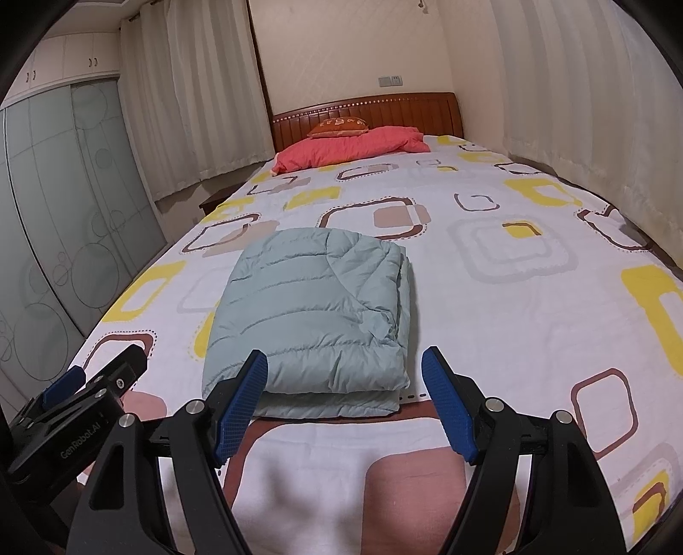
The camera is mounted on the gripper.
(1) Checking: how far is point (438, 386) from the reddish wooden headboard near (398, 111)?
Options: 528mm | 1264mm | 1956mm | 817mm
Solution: 1956mm
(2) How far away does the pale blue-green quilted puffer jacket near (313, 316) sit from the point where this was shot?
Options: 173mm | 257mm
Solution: 257mm
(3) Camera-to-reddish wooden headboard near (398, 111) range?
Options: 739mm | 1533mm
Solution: 1533mm
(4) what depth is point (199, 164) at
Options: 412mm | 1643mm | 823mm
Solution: 1643mm
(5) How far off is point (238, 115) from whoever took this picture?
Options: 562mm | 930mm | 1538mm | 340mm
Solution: 1538mm
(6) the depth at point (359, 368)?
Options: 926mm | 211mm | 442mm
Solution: 211mm
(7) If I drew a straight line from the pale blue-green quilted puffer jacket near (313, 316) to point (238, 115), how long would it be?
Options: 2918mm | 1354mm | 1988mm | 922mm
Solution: 1988mm
